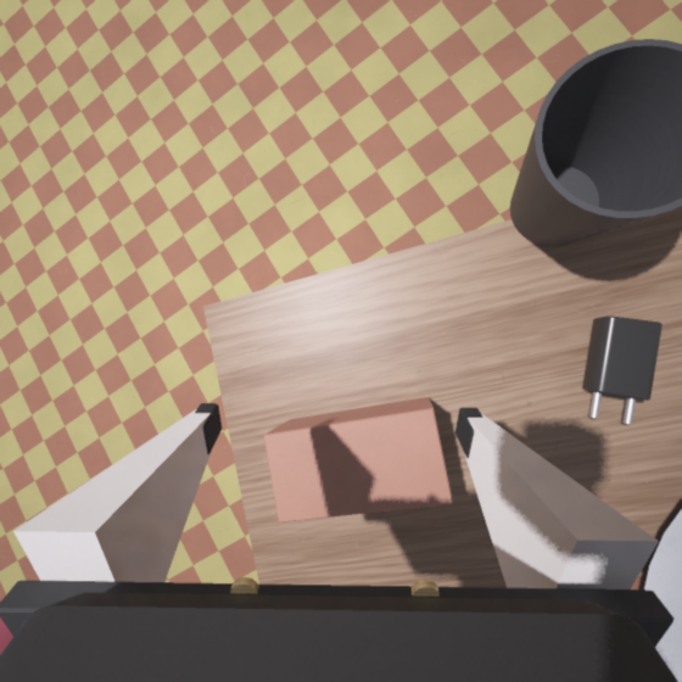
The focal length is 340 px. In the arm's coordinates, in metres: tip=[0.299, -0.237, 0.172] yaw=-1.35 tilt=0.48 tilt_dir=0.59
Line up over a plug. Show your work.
Plug: pixel (621, 361)
Spot straight below the gripper: (370, 386)
Error right in the image ≈ 0.154 m
Error up in the image ≈ 0.023 m
Image right, in the arm's axes = (cos(yaw), sin(yaw)) = (cos(-1.35), sin(-1.35)) = (0.219, -0.976)
Image up, in the arm's axes = (-sin(yaw), cos(yaw)) = (0.976, 0.219)
Move = error right · image right + error up · image up = 0.154 · (0.219, -0.976) + 0.023 · (0.976, 0.219) = (0.056, -0.145) m
New position = tip + move = (0.299, -0.237) + (0.056, -0.145) = (0.355, -0.382) m
Distance to move = √(0.056² + (-0.145)²) = 0.155 m
Lined up already (within 0.02 m)? 0.155 ≥ 0.02, so no
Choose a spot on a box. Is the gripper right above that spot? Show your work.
Box: pixel (358, 462)
Spot straight below the gripper: (370, 386)
Error right in the image ≈ -0.001 m
Error up in the image ≈ -0.040 m
Image right, in the arm's axes = (cos(yaw), sin(yaw)) = (cos(-1.35), sin(-1.35)) = (0.219, -0.976)
Image up, in the arm's axes = (-sin(yaw), cos(yaw)) = (0.976, 0.219)
Move = error right · image right + error up · image up = -0.001 · (0.219, -0.976) + (-0.040) · (0.976, 0.219) = (-0.039, -0.008) m
New position = tip + move = (0.299, -0.237) + (-0.039, -0.008) = (0.260, -0.245) m
Distance to move = √((-0.039)² + (-0.008)²) = 0.040 m
Lined up (within 0.02 m)? 0.040 ≥ 0.02, so no
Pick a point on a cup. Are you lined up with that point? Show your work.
Cup: pixel (604, 145)
Spot straight below the gripper: (370, 386)
Error right in the image ≈ 0.141 m
Error up in the image ≈ 0.152 m
Image right, in the arm's axes = (cos(yaw), sin(yaw)) = (cos(-1.35), sin(-1.35)) = (0.219, -0.976)
Image up, in the arm's axes = (-sin(yaw), cos(yaw)) = (0.976, 0.219)
Move = error right · image right + error up · image up = 0.141 · (0.219, -0.976) + 0.152 · (0.976, 0.219) = (0.179, -0.104) m
New position = tip + move = (0.299, -0.237) + (0.179, -0.104) = (0.478, -0.341) m
Distance to move = √(0.179² + (-0.104)²) = 0.207 m
Lined up (within 0.02 m)? 0.207 ≥ 0.02, so no
